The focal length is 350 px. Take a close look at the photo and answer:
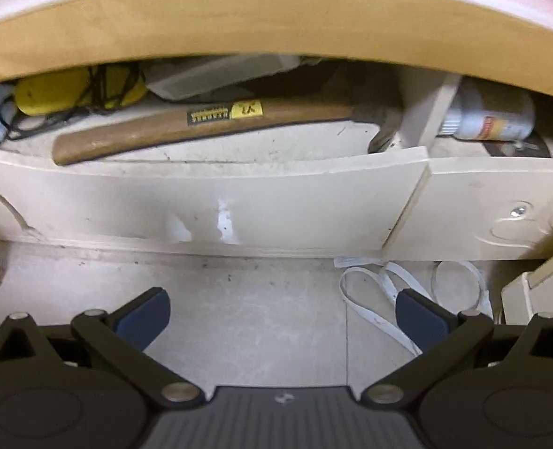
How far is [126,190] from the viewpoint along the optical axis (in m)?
0.293

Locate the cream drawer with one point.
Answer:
(200, 200)

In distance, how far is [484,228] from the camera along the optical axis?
299 mm

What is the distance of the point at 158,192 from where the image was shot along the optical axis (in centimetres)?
29.2

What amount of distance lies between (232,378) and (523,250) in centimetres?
36.9

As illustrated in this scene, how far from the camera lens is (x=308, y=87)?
11.93 inches

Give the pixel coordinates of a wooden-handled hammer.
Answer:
(189, 125)

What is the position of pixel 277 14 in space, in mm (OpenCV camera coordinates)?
(0, -105, 153)

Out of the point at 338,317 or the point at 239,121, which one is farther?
the point at 338,317

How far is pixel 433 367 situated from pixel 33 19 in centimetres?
24.6

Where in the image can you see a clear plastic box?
[214,76]

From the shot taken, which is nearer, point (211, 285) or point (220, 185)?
point (220, 185)

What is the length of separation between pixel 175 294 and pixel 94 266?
12.9 cm

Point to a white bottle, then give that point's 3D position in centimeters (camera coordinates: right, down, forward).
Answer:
(491,121), at (18.9, -8.9, 25.7)

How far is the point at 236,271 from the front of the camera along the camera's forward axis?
43.1 centimetres

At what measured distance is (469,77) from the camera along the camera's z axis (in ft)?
0.841

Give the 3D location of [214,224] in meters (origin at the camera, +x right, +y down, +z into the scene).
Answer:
(-0.060, 0.000, 0.336)

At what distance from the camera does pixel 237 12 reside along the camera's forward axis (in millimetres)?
153

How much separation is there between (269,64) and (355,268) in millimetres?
265

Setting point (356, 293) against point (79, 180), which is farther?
point (356, 293)

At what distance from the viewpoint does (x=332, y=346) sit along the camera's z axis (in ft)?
1.253
